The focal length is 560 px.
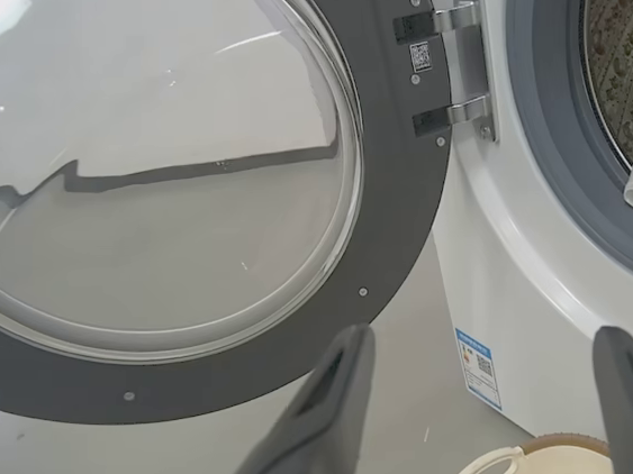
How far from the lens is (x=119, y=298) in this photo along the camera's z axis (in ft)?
1.469

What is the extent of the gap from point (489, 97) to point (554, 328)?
223mm

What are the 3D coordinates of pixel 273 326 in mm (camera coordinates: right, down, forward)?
(-36, 76, 486)

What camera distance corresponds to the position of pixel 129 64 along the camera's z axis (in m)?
0.397

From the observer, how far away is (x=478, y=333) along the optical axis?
2.051ft

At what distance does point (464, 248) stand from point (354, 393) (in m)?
0.503

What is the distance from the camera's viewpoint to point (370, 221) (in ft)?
1.565

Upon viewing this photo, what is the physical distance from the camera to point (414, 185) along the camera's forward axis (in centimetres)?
48.1

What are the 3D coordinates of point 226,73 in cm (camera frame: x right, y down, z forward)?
(-5.7, -10.9, 41.1)

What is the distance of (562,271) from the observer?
18.58 inches

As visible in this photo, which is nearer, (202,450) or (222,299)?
(222,299)

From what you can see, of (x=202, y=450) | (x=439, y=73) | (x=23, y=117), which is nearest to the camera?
(x=23, y=117)

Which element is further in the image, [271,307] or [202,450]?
[202,450]

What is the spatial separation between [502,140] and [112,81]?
0.979 feet

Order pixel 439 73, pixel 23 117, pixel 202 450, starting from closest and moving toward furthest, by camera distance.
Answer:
pixel 23 117, pixel 439 73, pixel 202 450

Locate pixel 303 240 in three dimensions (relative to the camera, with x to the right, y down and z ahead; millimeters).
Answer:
(-11, 4, 471)

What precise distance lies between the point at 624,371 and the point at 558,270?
0.436 metres

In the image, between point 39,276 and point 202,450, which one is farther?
point 202,450

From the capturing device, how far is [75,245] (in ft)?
1.404

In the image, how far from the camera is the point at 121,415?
1.559 feet

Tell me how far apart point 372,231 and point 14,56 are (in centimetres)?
25.9

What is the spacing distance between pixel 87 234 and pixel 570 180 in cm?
36.0

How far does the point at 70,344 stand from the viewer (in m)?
0.446
